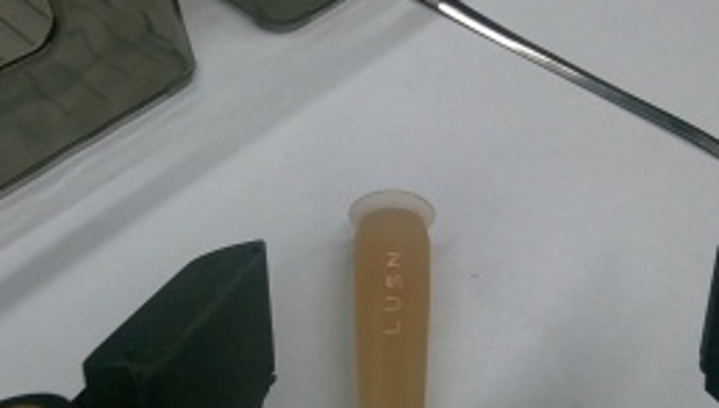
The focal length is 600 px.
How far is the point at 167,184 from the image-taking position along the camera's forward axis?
0.172 m

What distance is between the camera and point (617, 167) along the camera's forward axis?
0.175 metres

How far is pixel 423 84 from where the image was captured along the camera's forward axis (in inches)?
7.73

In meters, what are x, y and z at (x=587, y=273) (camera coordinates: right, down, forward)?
(0.060, 0.018, 0.153)

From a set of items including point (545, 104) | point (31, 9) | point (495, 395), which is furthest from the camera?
point (31, 9)

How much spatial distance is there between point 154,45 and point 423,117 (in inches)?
3.11

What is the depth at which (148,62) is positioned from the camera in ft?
0.592

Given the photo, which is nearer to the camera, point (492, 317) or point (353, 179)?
point (492, 317)

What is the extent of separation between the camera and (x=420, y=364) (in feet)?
0.420

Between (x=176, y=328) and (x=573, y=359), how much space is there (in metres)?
0.100

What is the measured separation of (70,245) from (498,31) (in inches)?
5.89

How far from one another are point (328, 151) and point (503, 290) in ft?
0.215

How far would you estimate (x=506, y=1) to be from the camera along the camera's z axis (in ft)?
0.734

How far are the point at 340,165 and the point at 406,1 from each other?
0.267ft

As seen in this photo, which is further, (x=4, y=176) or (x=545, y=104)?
(x=545, y=104)

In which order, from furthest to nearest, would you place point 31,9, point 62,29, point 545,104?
1. point 31,9
2. point 545,104
3. point 62,29

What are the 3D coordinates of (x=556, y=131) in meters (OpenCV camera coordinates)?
(0.062, -0.023, 0.184)

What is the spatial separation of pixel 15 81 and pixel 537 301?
13.7 centimetres

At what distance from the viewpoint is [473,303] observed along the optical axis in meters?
0.148

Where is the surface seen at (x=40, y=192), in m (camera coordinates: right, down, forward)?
(-0.084, -0.003, 0.171)

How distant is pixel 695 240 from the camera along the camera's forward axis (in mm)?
159

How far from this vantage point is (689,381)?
0.134 m

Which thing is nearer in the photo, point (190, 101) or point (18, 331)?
point (18, 331)
